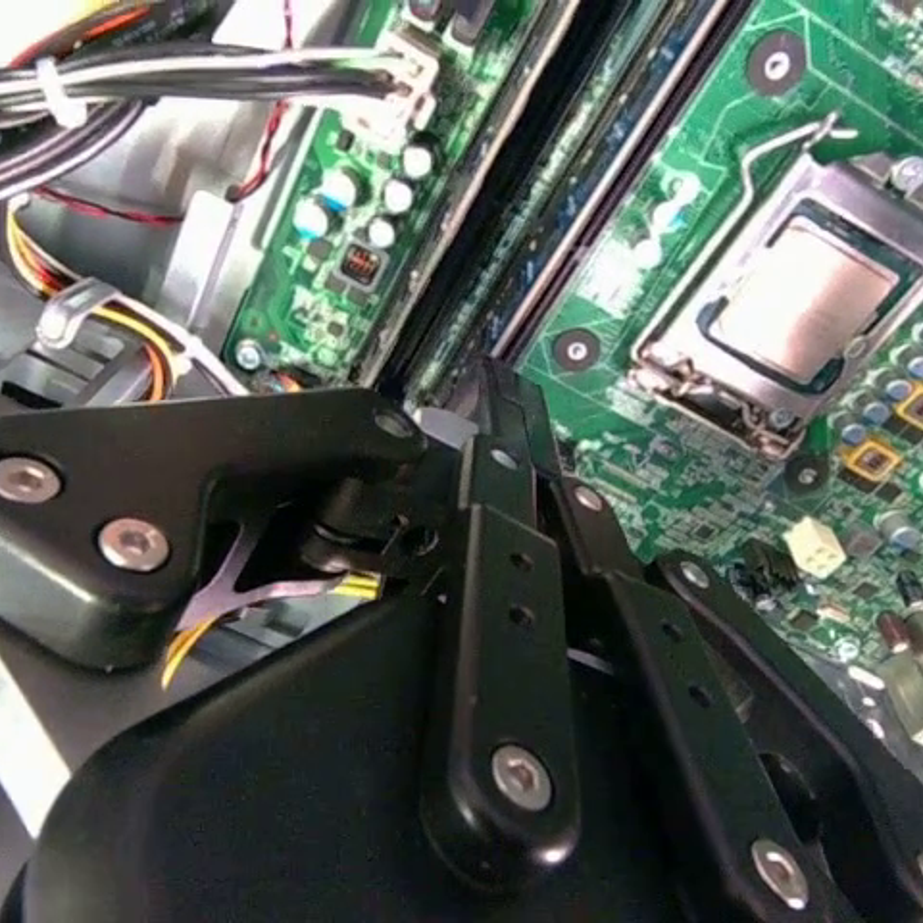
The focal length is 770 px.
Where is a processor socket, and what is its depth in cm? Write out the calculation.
Location: (781, 312)
Opposite edges: (690, 413), (888, 190)
Size in the image = √((888 - 690)² + (413 - 190)²) = 298 px
Real size ≈ 6.6 cm
Distance from the camera = focal length · real size / size in the image = 770 · 6.6 / 298 = 17.1 cm
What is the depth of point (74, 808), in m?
0.055
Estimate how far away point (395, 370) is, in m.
0.200
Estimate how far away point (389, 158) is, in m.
0.165
